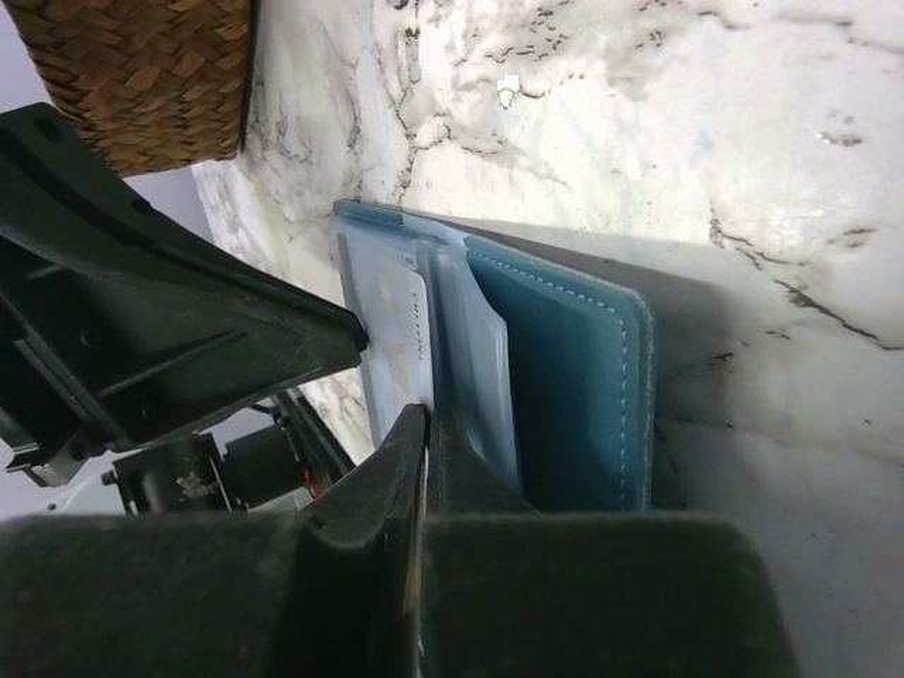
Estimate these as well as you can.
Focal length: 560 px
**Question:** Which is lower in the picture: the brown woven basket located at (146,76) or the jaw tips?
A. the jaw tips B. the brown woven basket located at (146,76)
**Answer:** A. the jaw tips

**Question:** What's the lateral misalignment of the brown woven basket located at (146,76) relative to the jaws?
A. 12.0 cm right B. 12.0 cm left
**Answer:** B. 12.0 cm left

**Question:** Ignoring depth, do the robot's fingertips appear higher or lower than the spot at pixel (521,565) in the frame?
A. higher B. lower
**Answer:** A. higher

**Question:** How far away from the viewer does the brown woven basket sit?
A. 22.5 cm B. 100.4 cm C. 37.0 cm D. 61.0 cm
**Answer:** A. 22.5 cm

